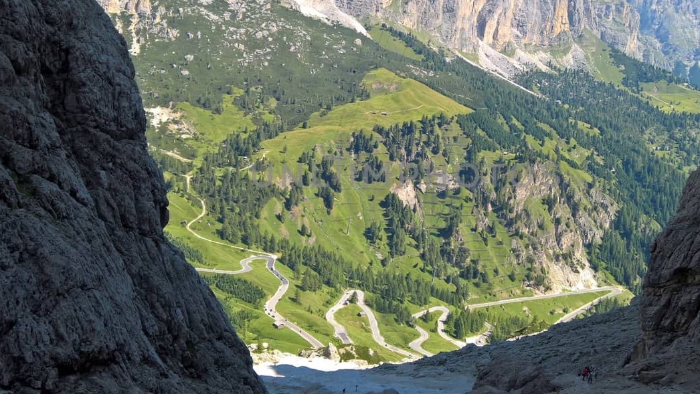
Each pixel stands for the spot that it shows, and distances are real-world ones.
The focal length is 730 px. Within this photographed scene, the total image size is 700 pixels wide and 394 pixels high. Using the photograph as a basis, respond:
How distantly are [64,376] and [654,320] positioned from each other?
42.5m

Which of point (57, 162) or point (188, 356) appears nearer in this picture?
point (57, 162)

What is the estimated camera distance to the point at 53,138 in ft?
148

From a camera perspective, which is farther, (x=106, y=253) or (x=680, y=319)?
(x=680, y=319)

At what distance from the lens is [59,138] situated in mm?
48159

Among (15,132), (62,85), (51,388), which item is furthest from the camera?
(62,85)

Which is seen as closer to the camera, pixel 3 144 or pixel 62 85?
pixel 3 144

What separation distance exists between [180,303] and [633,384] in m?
32.6

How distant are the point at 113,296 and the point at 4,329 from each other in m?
10.3

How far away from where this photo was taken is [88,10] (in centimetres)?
5703

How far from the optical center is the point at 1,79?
139 ft

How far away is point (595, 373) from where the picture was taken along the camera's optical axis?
70103 millimetres

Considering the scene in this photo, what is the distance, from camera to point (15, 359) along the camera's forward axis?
111ft

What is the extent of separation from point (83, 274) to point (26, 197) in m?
5.04

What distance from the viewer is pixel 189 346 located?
55.5 metres

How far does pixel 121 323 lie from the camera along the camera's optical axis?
1719 inches

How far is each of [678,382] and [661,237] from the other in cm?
2102

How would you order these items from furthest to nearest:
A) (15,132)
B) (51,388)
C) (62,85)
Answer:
1. (62,85)
2. (15,132)
3. (51,388)

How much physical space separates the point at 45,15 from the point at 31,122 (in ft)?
33.6

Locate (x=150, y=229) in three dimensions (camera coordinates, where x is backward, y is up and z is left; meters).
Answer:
(-55.59, -2.40, 14.79)

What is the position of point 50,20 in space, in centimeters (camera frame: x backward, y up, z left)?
(-4961, 1179, 1983)

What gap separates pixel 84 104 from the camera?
51.2m

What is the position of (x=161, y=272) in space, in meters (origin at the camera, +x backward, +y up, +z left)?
(-54.93, -5.52, 13.76)
